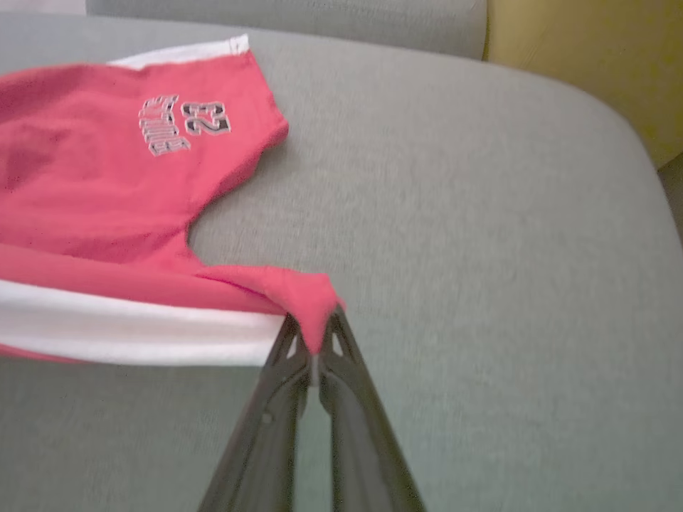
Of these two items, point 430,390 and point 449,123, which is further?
point 449,123

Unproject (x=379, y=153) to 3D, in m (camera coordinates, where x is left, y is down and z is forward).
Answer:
(-0.031, -0.085, 0.305)

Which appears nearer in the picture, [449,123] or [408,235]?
[408,235]

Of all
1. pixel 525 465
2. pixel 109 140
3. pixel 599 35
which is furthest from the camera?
pixel 599 35

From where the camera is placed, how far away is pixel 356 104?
33.3cm

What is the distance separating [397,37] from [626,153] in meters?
0.296

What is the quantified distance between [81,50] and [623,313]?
1.659 ft

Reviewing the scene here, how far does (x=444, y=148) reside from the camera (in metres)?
0.322

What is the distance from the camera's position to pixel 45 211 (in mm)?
207

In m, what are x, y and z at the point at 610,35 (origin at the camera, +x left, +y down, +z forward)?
(-0.284, -0.233, 0.398)

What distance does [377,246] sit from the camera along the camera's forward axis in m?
0.258

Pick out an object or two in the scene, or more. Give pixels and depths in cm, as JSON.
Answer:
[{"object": "lettered leg", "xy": [182, 124], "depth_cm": 27.0}]

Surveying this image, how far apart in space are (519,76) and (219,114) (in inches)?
12.67

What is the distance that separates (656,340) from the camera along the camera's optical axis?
271 mm

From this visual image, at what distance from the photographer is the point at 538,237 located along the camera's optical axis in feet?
0.956

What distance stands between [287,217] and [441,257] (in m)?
0.116

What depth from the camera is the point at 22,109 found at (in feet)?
0.769

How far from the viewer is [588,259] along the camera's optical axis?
0.292 metres
